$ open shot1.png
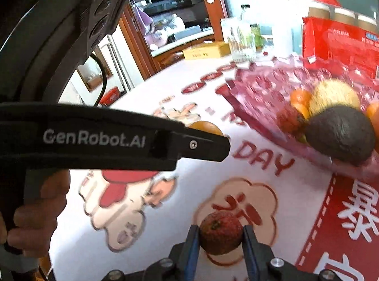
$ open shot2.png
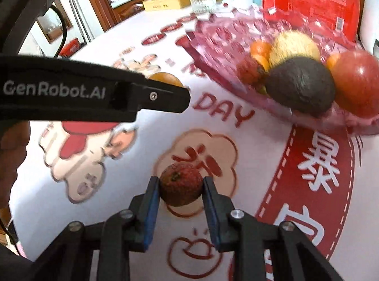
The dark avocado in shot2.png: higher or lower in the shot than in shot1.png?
higher
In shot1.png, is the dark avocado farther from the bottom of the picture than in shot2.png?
no
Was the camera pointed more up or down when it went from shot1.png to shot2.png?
down
